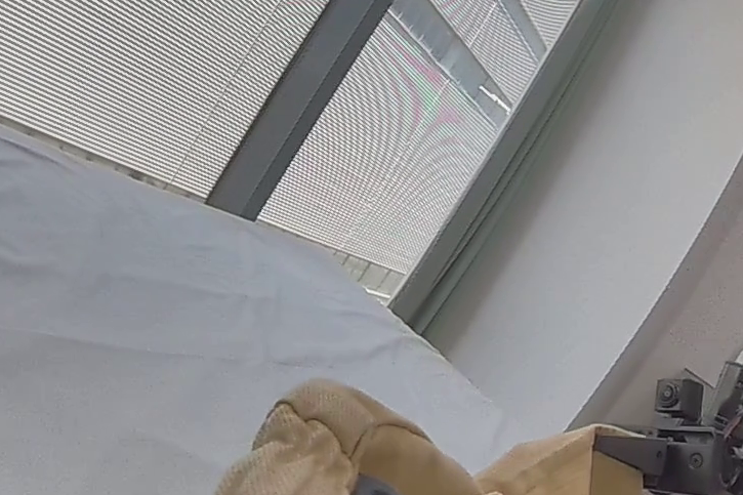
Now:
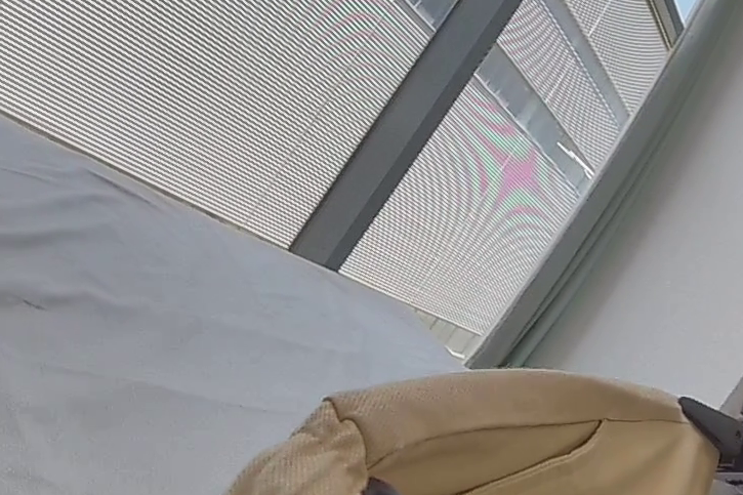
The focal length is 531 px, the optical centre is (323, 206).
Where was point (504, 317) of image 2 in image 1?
[426, 254]
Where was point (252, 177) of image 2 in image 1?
[171, 129]
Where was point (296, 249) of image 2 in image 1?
[214, 199]
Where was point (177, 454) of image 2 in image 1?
[85, 399]
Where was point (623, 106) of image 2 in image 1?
[542, 46]
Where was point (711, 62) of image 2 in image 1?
[622, 3]
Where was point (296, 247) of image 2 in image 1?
[214, 197]
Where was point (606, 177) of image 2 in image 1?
[519, 116]
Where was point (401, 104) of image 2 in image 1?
[309, 52]
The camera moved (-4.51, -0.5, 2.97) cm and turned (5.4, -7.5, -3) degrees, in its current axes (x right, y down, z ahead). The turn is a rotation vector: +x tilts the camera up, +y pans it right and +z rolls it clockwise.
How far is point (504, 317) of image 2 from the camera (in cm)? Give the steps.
In image 1: (426, 254)
Lens distortion: too large to triangulate
Estimated depth: about 202.5 cm
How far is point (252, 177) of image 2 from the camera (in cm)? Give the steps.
In image 1: (171, 129)
Lens distortion: small
Without the rotation = (171, 129) rotated by (-5.4, 7.5, 3) degrees = (248, 175)
Parallax in x = 248 - 252 = -4 px, too small to triangulate
Estimated depth: about 144.2 cm
